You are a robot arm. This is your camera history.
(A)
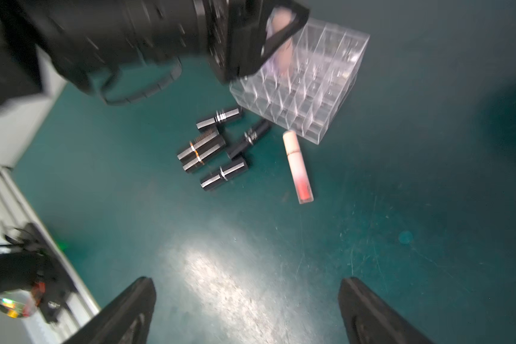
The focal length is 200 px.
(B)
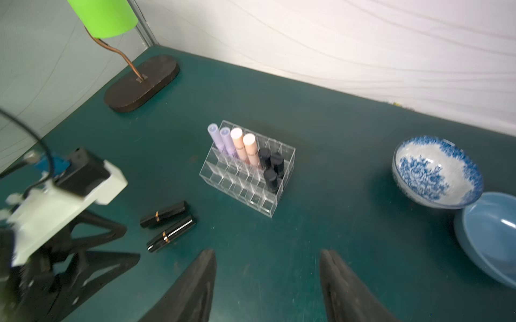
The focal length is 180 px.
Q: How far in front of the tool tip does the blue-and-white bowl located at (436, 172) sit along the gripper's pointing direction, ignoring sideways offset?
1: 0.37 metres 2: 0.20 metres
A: 2
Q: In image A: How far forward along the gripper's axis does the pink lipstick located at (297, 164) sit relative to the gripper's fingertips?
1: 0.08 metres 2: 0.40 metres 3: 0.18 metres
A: 3
